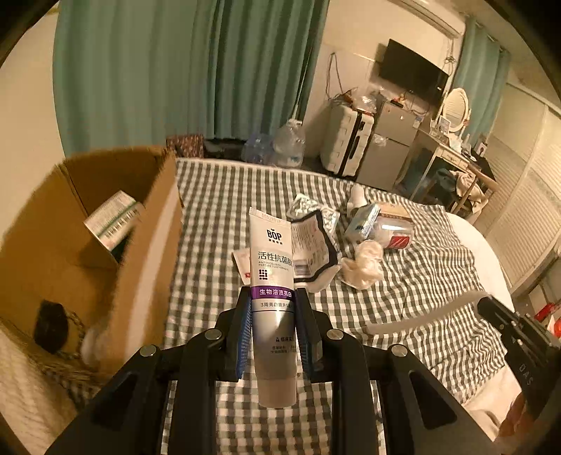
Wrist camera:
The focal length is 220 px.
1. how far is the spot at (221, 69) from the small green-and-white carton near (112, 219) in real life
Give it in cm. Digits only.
190.5
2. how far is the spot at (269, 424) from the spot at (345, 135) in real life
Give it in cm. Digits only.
170.8
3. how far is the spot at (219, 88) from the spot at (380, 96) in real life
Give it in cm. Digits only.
139.6
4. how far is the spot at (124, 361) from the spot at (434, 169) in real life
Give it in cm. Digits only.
215.0
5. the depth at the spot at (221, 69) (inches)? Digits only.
55.7
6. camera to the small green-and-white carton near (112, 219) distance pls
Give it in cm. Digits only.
21.5
